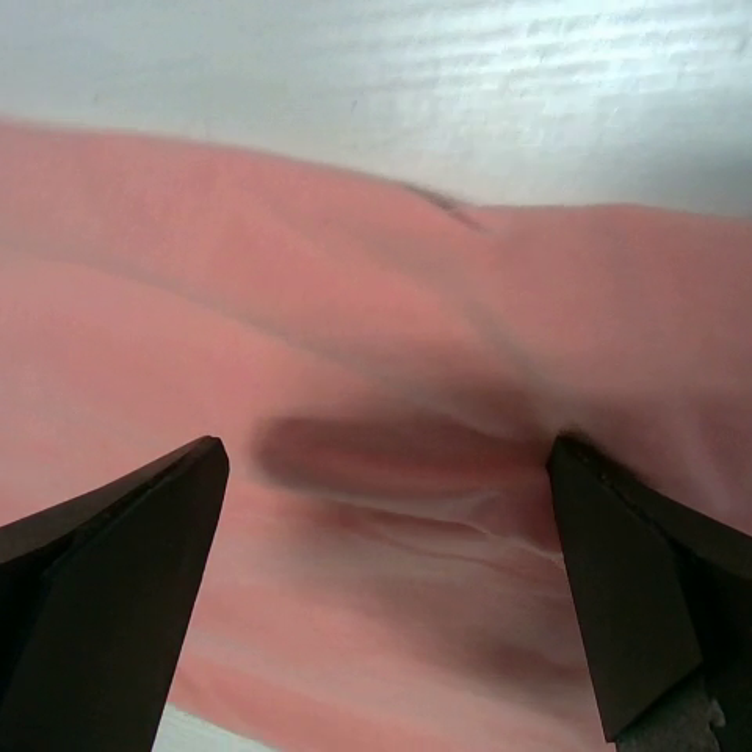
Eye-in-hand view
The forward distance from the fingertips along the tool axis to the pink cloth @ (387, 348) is 2.5 cm.
